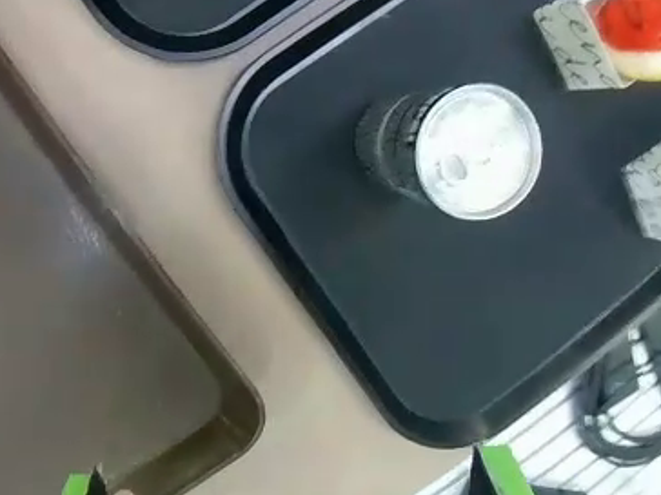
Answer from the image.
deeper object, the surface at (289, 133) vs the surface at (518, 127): The surface at (289, 133)
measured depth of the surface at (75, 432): 35.1 cm
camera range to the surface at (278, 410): 37.5 cm
